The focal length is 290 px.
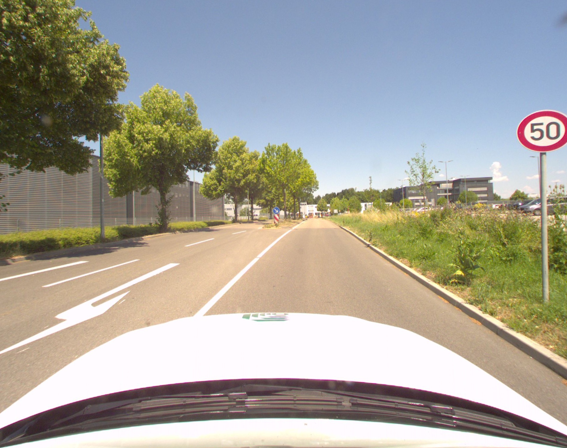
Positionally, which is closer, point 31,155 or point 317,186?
point 31,155

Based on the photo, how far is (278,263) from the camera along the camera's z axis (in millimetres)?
7775

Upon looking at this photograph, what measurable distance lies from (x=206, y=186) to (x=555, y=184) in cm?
3078

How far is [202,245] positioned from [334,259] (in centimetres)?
542

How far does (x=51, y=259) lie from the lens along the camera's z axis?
8.14m

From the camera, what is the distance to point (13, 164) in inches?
380

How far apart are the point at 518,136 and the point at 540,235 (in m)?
3.11

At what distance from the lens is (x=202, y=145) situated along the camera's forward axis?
56.9 ft

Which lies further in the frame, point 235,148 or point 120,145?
point 235,148

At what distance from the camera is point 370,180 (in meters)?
31.4

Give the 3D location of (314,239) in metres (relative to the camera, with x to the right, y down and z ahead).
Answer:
(1.43, 0.71, 14.18)

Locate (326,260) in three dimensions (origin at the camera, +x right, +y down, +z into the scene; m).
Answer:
(1.22, 1.04, 8.57)

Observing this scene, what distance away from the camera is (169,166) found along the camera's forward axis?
16.6 meters

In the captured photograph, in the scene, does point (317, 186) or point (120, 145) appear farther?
point (317, 186)

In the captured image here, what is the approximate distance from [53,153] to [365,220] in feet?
63.9

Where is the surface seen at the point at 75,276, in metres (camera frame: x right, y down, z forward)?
(-4.60, 1.14, 6.04)

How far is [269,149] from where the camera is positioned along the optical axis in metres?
29.7

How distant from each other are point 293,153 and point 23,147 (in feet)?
81.3

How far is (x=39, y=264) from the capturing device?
7.41 meters

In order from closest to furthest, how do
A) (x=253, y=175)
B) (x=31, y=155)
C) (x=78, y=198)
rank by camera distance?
(x=31, y=155), (x=78, y=198), (x=253, y=175)

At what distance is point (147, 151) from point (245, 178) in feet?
58.2

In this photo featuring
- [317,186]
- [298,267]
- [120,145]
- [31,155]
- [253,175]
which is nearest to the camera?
[298,267]

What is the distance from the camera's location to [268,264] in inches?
302
